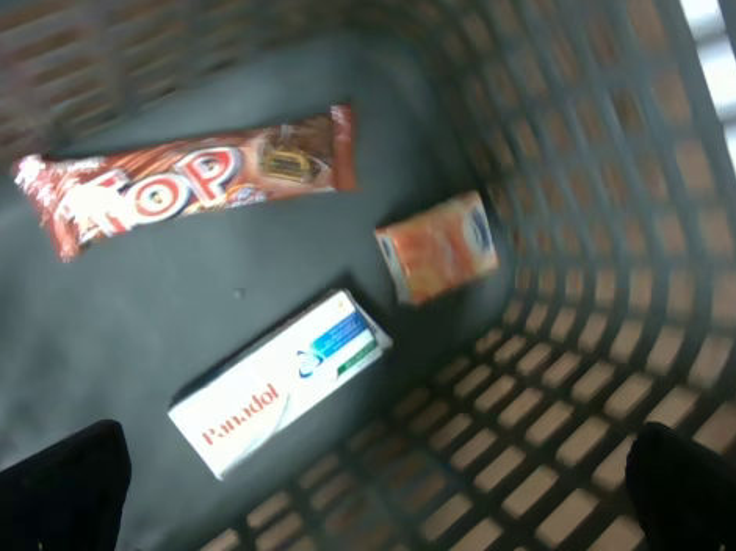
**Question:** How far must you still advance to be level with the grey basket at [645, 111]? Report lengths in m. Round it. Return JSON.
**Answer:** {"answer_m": 0.18}

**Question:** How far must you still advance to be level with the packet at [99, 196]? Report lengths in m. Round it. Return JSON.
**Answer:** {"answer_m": 0.18}

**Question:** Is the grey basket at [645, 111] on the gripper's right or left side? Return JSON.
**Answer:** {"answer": "right"}

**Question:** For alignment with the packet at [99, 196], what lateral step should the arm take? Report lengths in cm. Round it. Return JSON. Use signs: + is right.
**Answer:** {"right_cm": -14}

